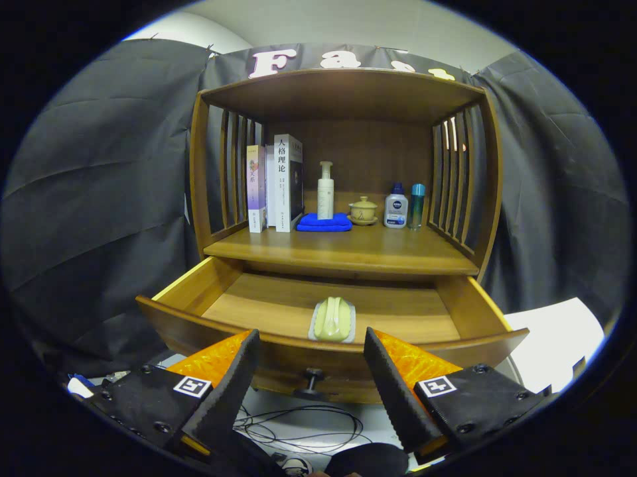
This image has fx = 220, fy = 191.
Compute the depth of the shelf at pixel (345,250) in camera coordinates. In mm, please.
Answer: 405 millimeters
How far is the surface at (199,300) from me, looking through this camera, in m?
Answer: 0.347 meters
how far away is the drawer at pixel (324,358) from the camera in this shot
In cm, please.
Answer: 16.8 centimeters
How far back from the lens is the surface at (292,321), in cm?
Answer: 35.9 centimeters
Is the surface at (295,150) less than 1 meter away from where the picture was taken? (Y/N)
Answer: Y
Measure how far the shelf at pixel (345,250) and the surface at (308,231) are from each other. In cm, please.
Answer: 14.7 centimeters
